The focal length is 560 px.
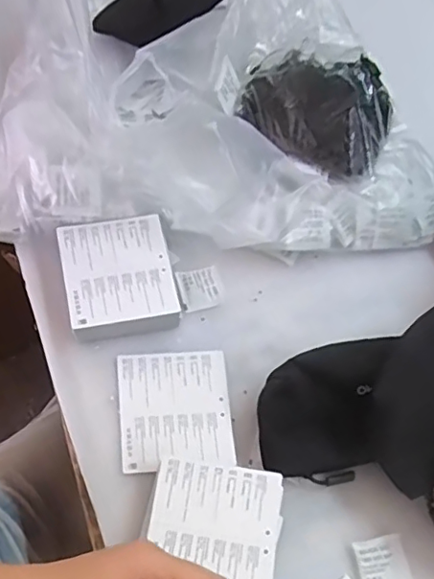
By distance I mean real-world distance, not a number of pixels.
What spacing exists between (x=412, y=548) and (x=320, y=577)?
0.075 metres

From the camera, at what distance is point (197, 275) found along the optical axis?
515 mm

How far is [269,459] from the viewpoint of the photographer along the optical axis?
1.365 feet

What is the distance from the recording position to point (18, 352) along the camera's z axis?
1.283 metres

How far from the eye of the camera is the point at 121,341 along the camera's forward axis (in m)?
0.474

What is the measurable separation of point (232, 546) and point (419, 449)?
15.1cm

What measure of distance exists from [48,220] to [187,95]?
0.154 meters

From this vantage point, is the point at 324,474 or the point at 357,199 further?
the point at 357,199

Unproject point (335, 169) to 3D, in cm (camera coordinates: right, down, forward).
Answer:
(10.9, -10.8, 55.5)

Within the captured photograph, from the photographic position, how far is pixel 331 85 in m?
0.552

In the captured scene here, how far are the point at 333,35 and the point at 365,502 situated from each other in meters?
0.466

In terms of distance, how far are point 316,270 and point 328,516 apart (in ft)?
0.735

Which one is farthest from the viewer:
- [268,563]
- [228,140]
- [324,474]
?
[228,140]

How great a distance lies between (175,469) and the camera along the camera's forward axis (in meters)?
0.399

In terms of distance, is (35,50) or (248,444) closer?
(248,444)

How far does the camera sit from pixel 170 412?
44.7 centimetres

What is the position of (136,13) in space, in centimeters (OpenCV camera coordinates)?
(-8.4, -27.6, 61.7)

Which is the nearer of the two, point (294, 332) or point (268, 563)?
point (268, 563)

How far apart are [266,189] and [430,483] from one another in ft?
0.920

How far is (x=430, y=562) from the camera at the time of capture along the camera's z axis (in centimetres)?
40.7

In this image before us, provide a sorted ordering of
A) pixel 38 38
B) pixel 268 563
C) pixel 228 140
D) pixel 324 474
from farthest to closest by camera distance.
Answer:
pixel 38 38, pixel 228 140, pixel 324 474, pixel 268 563

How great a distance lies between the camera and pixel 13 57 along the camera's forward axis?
1.998ft

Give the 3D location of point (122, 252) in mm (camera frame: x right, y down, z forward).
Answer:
(-83, -30, 492)
